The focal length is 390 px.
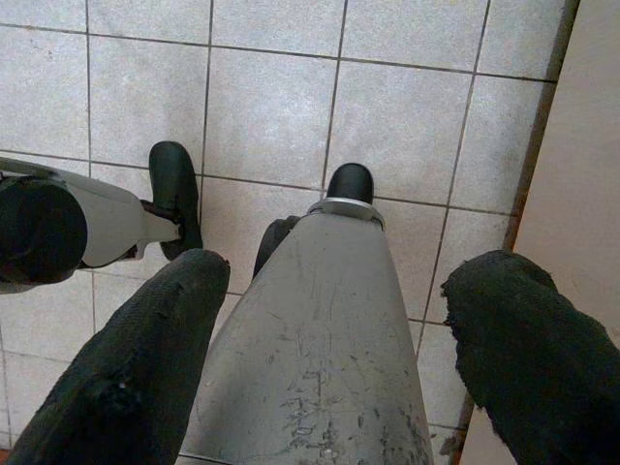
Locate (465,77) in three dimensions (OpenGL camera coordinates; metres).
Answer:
(0.213, 0.206, -0.537)

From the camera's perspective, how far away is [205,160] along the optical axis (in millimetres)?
613

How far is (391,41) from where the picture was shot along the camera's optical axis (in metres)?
0.54

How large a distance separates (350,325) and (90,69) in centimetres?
64.0

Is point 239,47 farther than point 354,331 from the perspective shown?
Yes

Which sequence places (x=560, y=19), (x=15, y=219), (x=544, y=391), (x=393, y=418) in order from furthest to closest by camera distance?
1. (x=560, y=19)
2. (x=15, y=219)
3. (x=393, y=418)
4. (x=544, y=391)

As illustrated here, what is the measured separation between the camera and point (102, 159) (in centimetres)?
63.4

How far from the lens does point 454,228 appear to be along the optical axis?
0.59 meters

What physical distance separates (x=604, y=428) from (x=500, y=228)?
575 millimetres

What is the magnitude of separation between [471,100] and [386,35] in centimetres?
14.8

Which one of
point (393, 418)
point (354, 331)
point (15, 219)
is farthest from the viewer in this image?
point (15, 219)

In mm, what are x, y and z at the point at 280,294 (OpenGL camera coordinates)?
(-12, -26, -156)

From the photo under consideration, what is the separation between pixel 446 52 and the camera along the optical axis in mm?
533

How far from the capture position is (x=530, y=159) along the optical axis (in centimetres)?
55.5

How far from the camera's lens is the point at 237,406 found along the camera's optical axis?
10.7 cm

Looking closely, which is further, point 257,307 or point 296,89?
point 296,89

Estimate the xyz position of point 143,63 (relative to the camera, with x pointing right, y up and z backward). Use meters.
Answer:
(-0.247, 0.246, -0.584)

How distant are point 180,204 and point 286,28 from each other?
11.65 inches

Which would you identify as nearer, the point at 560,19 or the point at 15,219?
the point at 15,219

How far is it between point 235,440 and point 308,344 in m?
0.04

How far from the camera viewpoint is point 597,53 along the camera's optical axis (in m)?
0.41

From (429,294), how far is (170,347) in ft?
1.98

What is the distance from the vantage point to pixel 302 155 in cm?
59.5
